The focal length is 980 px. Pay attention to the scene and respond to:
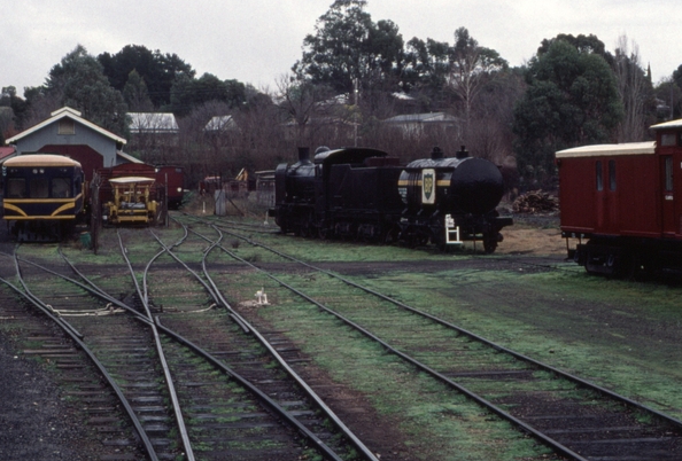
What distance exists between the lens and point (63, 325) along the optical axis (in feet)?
48.9

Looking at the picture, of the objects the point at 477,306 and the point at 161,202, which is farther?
the point at 161,202

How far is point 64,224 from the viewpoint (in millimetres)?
36971

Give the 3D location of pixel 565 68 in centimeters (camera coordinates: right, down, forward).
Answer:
(1155, -836, 5067)

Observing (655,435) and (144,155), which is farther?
(144,155)

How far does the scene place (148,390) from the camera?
420 inches

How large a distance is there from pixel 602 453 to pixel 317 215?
27.8 metres

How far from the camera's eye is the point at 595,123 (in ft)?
165

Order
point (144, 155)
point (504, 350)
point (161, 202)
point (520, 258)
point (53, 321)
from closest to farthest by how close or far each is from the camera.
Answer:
point (504, 350), point (53, 321), point (520, 258), point (161, 202), point (144, 155)

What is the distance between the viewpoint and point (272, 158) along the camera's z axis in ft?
223

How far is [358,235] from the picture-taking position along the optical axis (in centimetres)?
3349

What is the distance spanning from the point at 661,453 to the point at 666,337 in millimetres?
6338

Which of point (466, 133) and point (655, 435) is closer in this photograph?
point (655, 435)

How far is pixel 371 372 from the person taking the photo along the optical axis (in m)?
11.6

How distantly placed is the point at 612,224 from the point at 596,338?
7398mm

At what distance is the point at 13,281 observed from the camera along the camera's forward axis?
852 inches

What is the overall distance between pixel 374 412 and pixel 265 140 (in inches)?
2415

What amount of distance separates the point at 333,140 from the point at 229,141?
9393 millimetres

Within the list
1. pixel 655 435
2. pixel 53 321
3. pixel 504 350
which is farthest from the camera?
pixel 53 321

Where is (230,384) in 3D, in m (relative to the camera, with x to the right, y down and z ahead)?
(-1.24, 1.72, 10.87)

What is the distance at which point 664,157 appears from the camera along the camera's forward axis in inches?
756

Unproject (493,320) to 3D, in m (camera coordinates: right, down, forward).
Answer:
(2.44, 1.45, 15.75)

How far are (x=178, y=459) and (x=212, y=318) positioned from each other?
8.31 metres
